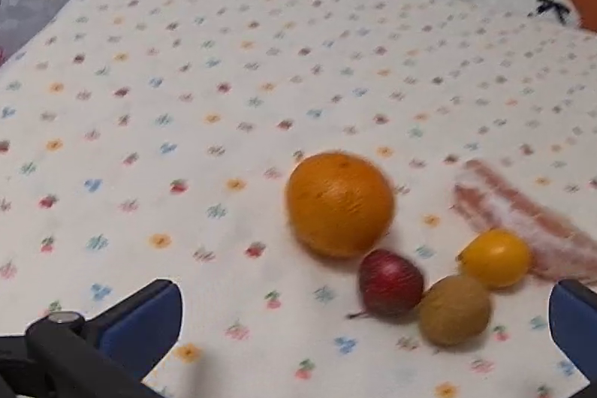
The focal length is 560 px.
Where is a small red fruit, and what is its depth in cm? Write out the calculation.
Position in the image: (389, 281)
Edges: (358, 270), (420, 301)
Apparent span = sqrt((420 - 358)^2 + (301 - 270)^2) = 69 px
True span: about 2.5 cm
Depth = focal length * true span / apparent span = 560 * 2.5 / 69 = 20.3 cm
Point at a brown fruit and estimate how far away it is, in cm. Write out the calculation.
Position in the image: (455, 310)
Edges: (427, 339), (482, 284)
Apparent span = sqrt((482 - 427)^2 + (339 - 284)^2) = 78 px
True span: about 2.8 cm
Depth = focal length * true span / apparent span = 560 * 2.8 / 78 = 20.1 cm
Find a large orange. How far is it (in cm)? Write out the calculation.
Position in the image: (339, 206)
Edges: (286, 184), (389, 227)
Apparent span = sqrt((389 - 286)^2 + (227 - 184)^2) = 112 px
True span: about 4.2 cm
Depth = focal length * true span / apparent span = 560 * 4.2 / 112 = 21.0 cm
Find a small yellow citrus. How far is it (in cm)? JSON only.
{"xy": [497, 257], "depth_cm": 21.9}
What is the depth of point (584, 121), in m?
0.372
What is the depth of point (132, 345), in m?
0.110
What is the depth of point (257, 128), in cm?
27.6
